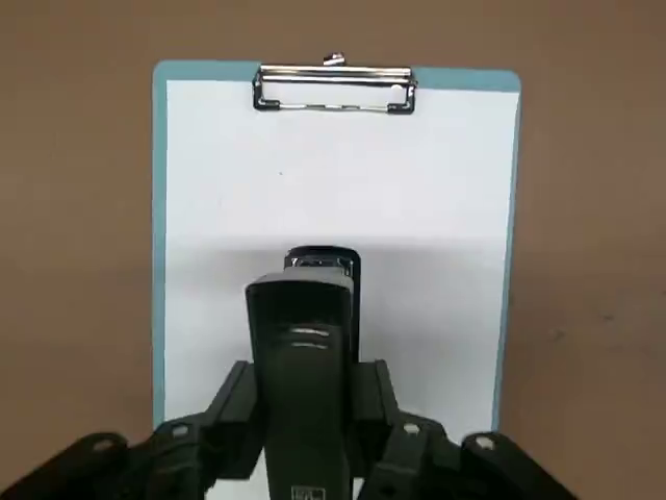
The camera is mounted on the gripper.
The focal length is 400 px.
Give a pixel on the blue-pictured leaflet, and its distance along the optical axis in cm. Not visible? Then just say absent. absent
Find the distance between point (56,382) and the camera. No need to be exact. 26 centimetres
